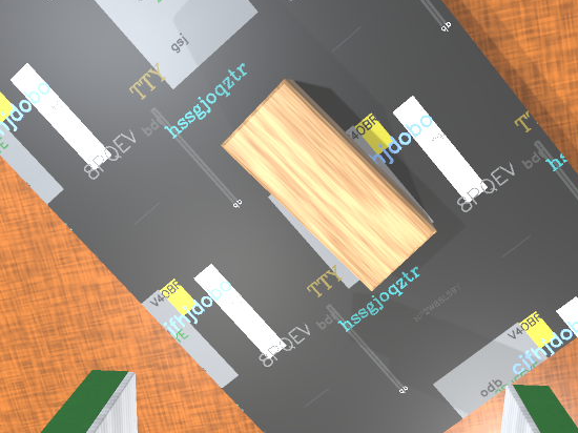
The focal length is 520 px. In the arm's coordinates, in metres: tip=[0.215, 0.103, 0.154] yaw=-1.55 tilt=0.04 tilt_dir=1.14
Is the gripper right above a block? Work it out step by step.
Block: pixel (329, 184)
Where the gripper would land: (335, 263)
Offset right in the picture ≈ -0.003 m
Offset up in the picture ≈ 0.036 m
Picture right, in the arm's axes = (cos(yaw), sin(yaw)) = (cos(-1.55), sin(-1.55)) = (0.021, -1.000)
Picture up, in the arm's axes = (-sin(yaw), cos(yaw)) = (1.000, 0.021)
Move = offset right · picture right + offset up · picture up = -0.003 · (0.021, -1.000) + 0.036 · (1.000, 0.021) = (0.036, 0.004) m
Target = tip + move = (0.215, 0.103) + (0.036, 0.004) = (0.251, 0.107) m
Length of the move = √(0.036² + 0.004²) = 0.036 m
Lined up (within 0.02 m)? 0.036 ≥ 0.02, so no
